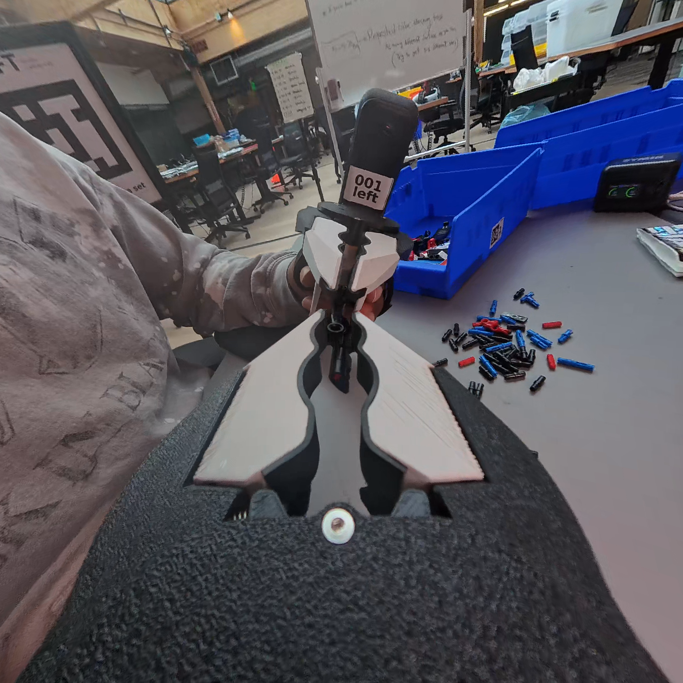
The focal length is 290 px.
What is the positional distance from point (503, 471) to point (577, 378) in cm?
22.6

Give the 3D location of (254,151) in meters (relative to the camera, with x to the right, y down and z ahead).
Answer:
(-1.254, -2.741, 4.131)

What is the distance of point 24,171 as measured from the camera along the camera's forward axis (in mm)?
258

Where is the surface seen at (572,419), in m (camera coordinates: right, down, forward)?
(0.167, 0.057, 0.207)

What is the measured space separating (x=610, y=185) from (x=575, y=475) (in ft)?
1.423

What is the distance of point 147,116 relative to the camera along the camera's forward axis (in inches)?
181.71

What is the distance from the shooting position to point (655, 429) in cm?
18.8

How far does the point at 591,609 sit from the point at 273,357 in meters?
0.092

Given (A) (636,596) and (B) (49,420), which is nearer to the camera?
(A) (636,596)

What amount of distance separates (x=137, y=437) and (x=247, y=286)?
205 mm

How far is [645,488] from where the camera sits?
167 millimetres

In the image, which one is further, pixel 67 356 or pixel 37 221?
pixel 37 221

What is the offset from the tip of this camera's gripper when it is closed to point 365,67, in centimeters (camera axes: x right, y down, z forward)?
(15.5, -178.4, 172.5)

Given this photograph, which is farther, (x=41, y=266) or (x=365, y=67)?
(x=365, y=67)

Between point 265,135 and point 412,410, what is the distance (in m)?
5.059

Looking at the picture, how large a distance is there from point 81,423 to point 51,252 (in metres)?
0.151

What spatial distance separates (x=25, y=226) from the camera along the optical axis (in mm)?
238

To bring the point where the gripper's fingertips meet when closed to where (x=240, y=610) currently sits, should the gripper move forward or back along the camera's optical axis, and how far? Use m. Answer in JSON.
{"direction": "back", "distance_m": 0.111}

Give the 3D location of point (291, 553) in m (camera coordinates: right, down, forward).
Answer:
(-0.008, 0.036, 0.048)

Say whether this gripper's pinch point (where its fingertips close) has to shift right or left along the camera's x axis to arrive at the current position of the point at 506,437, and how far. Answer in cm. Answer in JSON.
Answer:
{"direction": "right", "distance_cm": 4.2}

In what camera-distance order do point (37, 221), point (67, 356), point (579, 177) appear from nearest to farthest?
1. point (67, 356)
2. point (37, 221)
3. point (579, 177)

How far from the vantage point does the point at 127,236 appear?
334 mm

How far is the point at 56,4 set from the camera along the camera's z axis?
144.87 inches

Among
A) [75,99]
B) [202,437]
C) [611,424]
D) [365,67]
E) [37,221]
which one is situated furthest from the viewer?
[365,67]

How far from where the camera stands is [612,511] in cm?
16.2

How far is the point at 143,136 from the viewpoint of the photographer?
4.476m

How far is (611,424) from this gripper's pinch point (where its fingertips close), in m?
0.204
